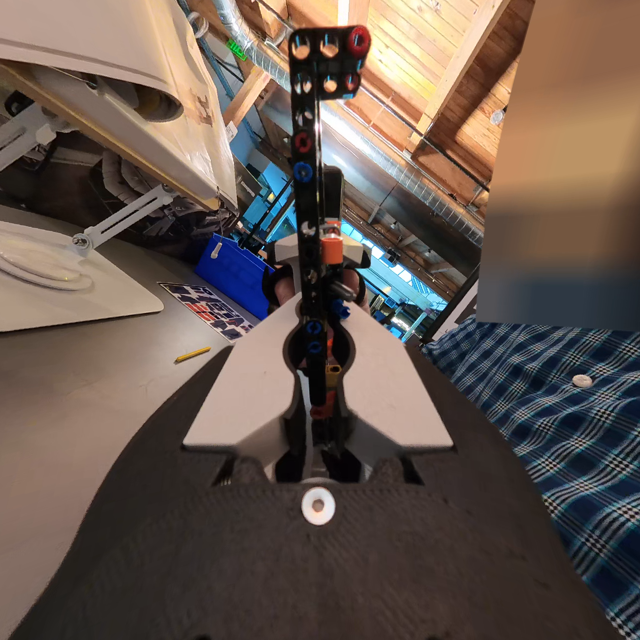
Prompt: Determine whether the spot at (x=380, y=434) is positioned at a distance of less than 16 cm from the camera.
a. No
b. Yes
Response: b.

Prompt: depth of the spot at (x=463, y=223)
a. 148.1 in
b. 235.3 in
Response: a.

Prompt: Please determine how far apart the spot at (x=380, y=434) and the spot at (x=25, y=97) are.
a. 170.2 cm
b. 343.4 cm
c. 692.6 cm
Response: b.

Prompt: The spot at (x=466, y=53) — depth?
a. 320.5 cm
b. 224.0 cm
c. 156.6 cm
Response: b.

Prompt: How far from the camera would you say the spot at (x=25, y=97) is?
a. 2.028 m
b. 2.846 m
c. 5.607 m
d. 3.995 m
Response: a.

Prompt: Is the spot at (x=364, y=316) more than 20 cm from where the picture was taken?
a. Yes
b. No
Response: b.

